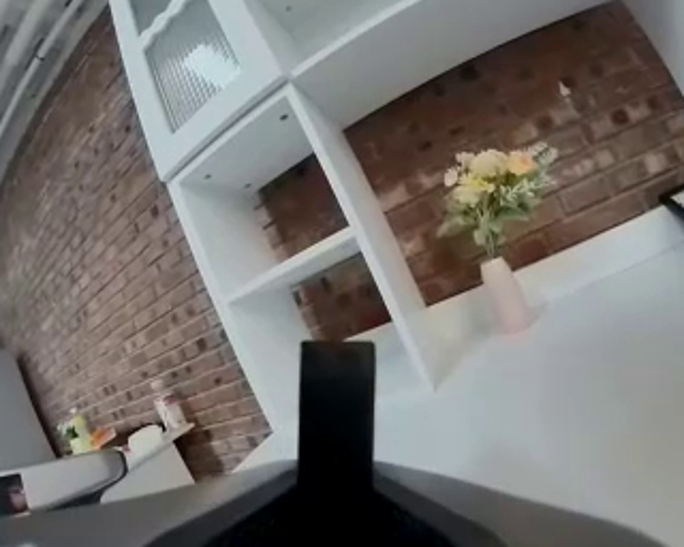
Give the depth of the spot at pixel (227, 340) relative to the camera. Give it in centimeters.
91.6
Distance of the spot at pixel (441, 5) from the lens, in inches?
15.6
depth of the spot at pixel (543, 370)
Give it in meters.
0.335
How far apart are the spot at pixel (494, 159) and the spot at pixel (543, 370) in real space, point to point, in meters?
0.323
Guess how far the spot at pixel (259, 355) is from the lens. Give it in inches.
21.3
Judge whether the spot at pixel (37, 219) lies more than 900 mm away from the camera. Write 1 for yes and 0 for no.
1
